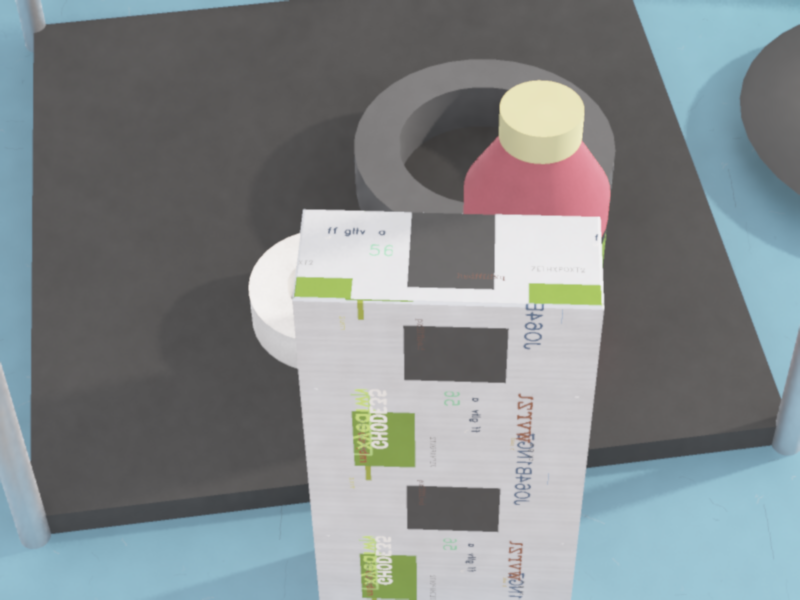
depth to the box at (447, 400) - 0.522 metres
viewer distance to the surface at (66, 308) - 0.720 metres
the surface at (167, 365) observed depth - 0.698 metres
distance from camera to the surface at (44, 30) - 0.844 metres
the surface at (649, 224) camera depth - 0.748 metres
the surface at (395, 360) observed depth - 0.509 metres
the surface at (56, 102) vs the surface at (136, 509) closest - the surface at (136, 509)
